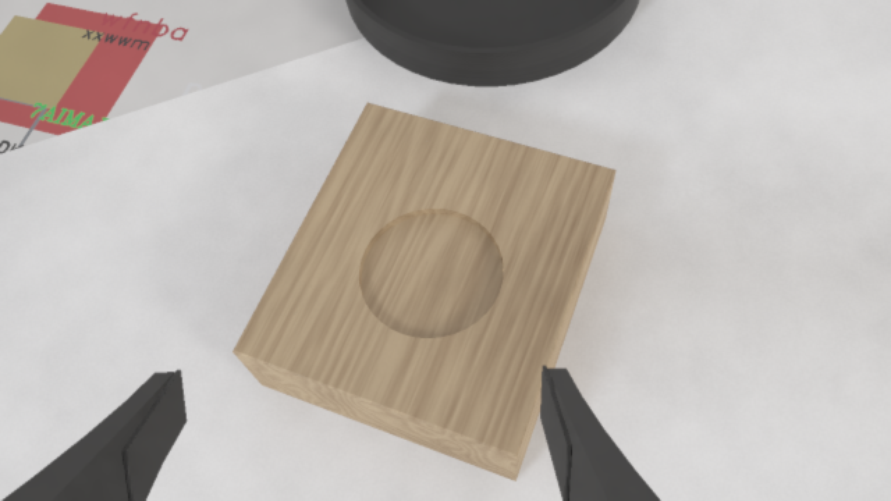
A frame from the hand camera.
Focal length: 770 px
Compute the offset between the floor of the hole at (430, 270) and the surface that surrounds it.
0.3 centimeters
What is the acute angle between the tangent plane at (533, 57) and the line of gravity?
1°
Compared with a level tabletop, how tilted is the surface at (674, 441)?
0°
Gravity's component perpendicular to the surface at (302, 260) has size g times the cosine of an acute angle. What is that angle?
0°
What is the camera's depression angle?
62°
